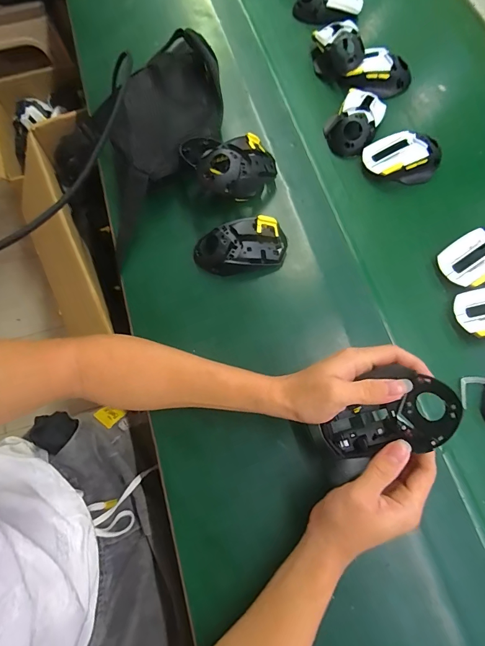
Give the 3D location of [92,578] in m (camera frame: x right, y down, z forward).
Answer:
(-0.175, 0.298, 0.411)

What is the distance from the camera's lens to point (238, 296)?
0.457 meters

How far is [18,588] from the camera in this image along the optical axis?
0.324 meters

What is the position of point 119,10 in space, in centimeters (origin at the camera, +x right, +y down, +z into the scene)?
(-21.7, -55.2, 62.3)

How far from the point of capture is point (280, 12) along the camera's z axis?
2.099 ft

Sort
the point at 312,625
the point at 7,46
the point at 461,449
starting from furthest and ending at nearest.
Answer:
the point at 7,46 > the point at 461,449 > the point at 312,625

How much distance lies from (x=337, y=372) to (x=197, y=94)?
0.451m

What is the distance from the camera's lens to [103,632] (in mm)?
412

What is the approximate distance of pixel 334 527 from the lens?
0.989 feet

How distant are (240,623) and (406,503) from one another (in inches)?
7.22

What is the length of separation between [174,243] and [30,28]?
3.410 feet

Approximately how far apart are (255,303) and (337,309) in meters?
0.105

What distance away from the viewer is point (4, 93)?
39.80 inches

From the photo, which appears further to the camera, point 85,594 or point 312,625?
point 85,594

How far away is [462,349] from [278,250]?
0.256 m

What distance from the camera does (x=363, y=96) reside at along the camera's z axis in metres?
0.521

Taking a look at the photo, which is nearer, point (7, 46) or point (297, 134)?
point (297, 134)

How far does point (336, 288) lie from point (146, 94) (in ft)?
1.175

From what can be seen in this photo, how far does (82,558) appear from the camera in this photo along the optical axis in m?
0.407

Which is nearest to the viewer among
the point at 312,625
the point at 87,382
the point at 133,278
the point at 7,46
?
the point at 312,625

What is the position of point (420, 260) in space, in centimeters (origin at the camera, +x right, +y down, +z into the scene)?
(23.5, -8.2, 46.5)

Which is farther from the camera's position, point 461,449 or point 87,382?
point 461,449

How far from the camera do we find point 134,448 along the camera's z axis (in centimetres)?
52.8
